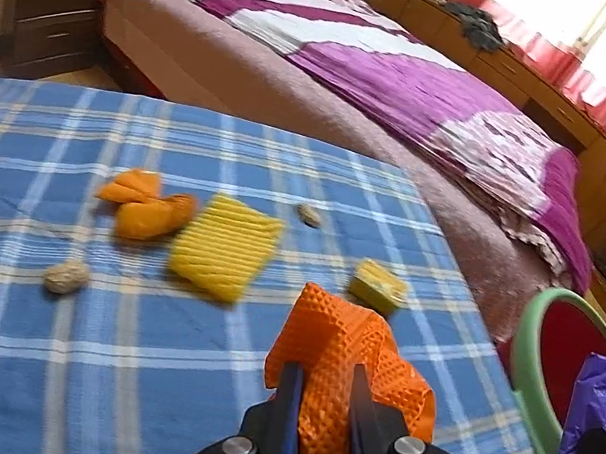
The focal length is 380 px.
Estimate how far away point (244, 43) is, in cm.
86.3
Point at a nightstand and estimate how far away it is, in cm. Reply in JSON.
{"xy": [69, 9], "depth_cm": 95.5}
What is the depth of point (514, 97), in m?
2.495
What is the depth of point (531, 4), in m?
2.297
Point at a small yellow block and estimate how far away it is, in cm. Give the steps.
Position in the image: (376, 286)
Opposite edges: (355, 271), (403, 304)
Apparent size = sqrt((403 - 355)^2 + (304 - 271)^2) = 58 px
Real size ≈ 4.3 cm
Distance from the camera = focal length * real size / apparent size = 380 * 4.3 / 58 = 28.2 cm
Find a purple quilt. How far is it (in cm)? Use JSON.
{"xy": [462, 138], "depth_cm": 77.6}
